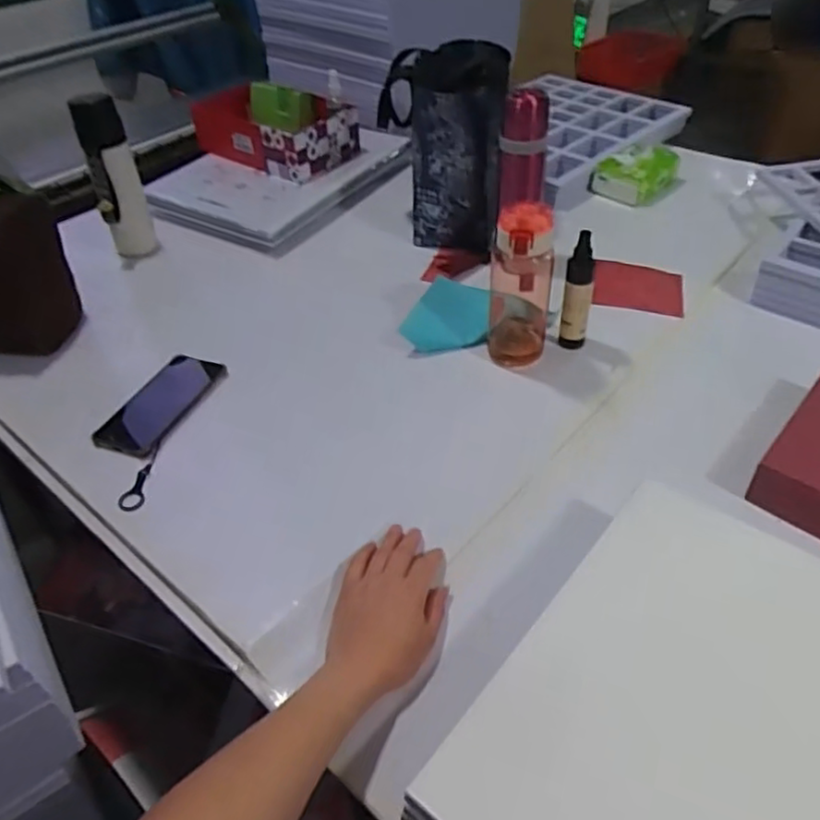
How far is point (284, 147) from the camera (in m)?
1.20
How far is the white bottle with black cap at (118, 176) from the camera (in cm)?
104.4
